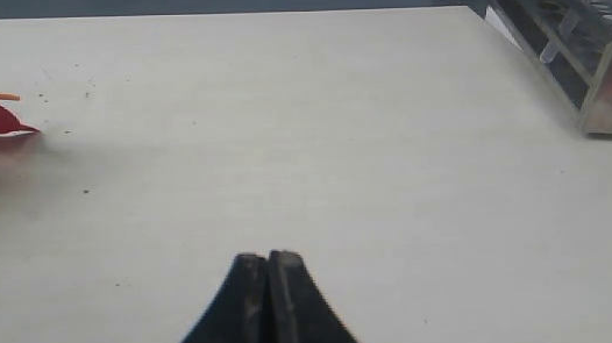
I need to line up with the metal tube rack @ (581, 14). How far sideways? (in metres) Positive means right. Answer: +0.25
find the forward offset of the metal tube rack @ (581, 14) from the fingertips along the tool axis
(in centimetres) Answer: 36
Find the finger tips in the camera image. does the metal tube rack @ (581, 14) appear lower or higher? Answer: higher
